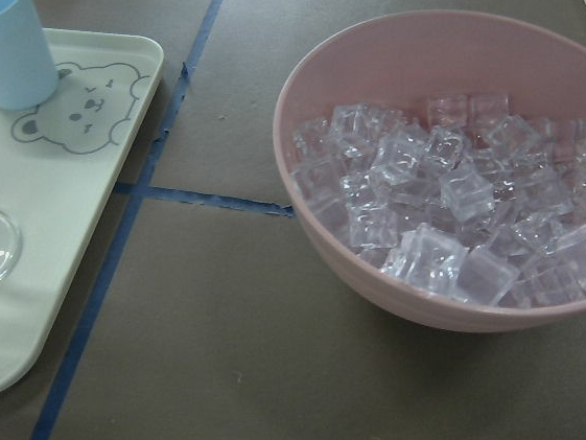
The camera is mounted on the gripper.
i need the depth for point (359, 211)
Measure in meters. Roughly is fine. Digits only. 0.25
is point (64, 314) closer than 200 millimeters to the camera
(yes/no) no
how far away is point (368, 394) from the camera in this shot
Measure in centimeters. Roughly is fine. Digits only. 27
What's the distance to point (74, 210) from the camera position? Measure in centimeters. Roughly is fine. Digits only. 33
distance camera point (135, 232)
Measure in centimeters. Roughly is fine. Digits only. 33
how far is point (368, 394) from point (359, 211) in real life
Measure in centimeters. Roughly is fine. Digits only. 10
